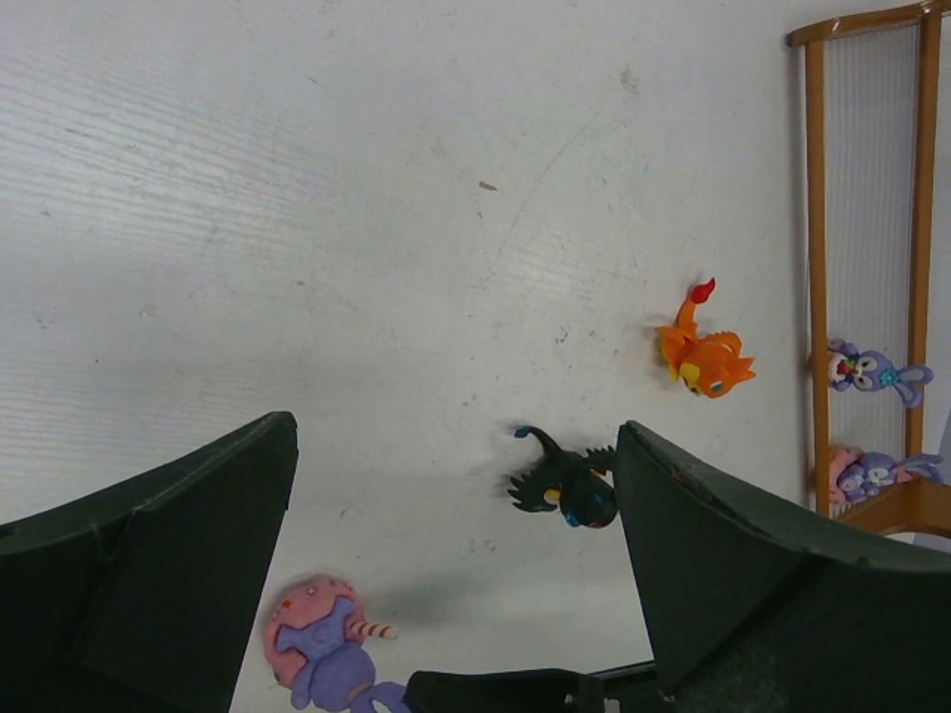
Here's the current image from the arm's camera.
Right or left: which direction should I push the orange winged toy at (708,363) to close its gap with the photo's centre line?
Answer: left
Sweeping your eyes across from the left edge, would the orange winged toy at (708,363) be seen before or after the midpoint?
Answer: after
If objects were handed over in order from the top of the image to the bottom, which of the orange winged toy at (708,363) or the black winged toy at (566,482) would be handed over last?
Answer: the black winged toy
